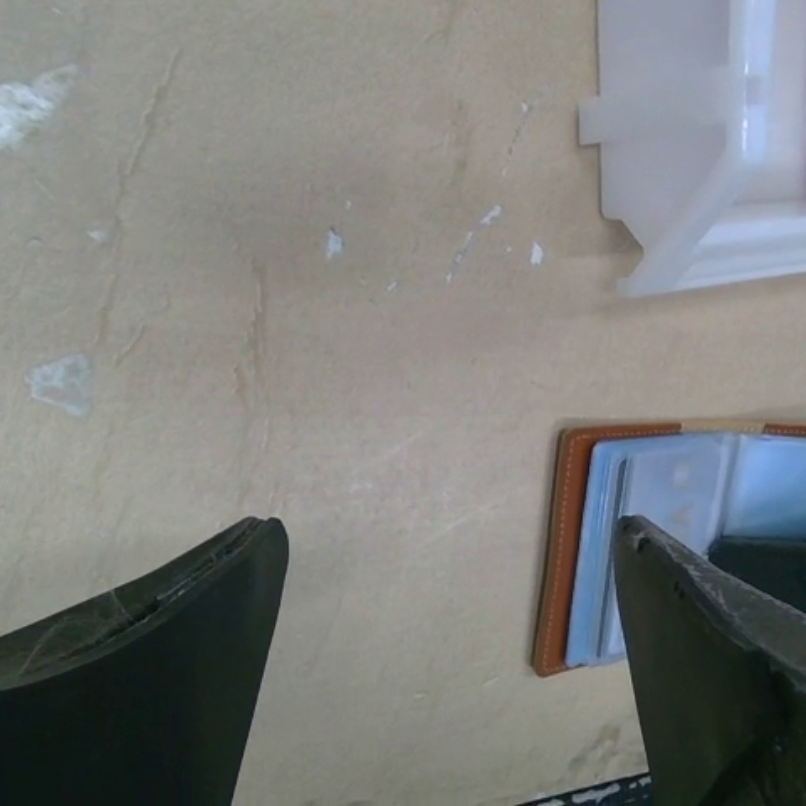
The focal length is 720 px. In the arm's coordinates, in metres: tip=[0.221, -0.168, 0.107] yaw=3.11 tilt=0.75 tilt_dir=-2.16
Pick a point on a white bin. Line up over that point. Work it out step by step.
White bin: pixel (796, 121)
Going straight down, the gripper lands at: (325, 430)
Offset right in the picture ≈ 0.191 m
Offset up in the picture ≈ 0.109 m
Picture right, in the arm's axes = (cos(yaw), sin(yaw)) = (cos(3.11), sin(3.11)) = (-1.000, 0.032)
Picture up, in the arm's axes = (-sin(yaw), cos(yaw)) = (-0.032, -1.000)
Move = offset right * picture right + offset up * picture up = 0.191 * (-1.000, 0.032) + 0.109 * (-0.032, -1.000) = (-0.194, -0.103) m
Goal = tip + move = (0.221, -0.168) + (-0.194, -0.103) = (0.027, -0.271) m
Distance to move = sqrt((-0.194)^2 + (-0.103)^2) = 0.220 m
Lined up before moving (within 0.02 m)? 0.220 >= 0.02, so no
